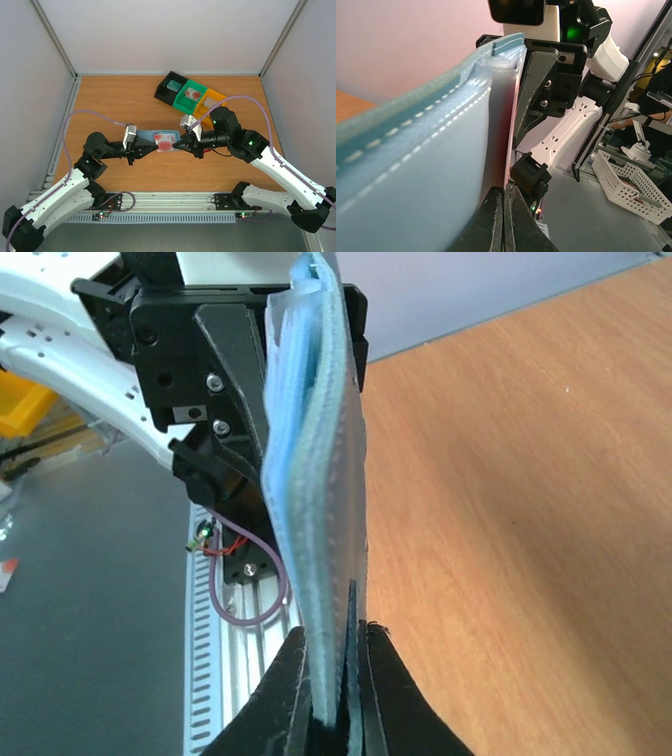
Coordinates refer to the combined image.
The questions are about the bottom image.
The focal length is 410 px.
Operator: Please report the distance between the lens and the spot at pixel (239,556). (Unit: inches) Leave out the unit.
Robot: 19.2
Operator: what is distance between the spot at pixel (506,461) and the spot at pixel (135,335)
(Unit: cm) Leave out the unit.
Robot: 42.9
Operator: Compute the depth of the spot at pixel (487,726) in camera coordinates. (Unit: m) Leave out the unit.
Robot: 0.332
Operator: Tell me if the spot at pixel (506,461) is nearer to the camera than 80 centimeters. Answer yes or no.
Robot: yes
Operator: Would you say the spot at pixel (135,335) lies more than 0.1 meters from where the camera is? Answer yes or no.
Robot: yes
